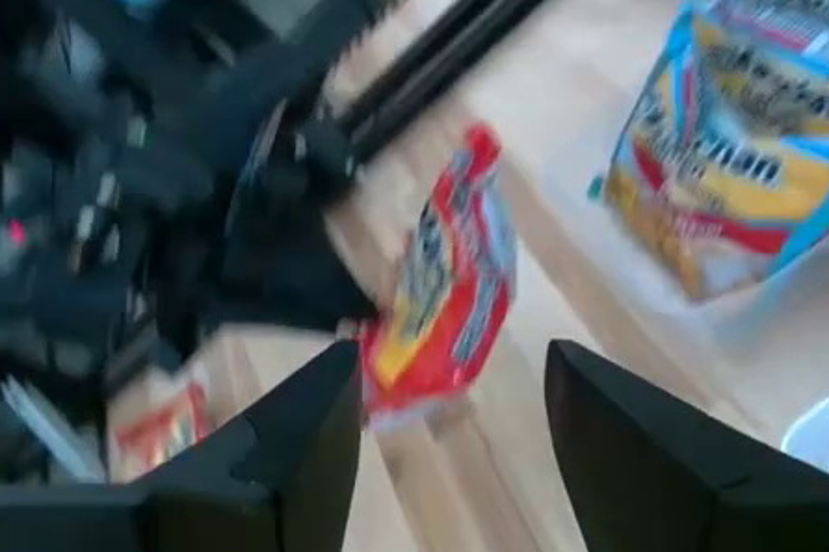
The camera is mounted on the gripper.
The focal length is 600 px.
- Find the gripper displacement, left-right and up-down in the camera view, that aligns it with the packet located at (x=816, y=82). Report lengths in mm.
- 183 millimeters right and 38 millimeters up, roughly.
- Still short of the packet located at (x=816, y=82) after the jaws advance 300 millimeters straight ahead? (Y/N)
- N
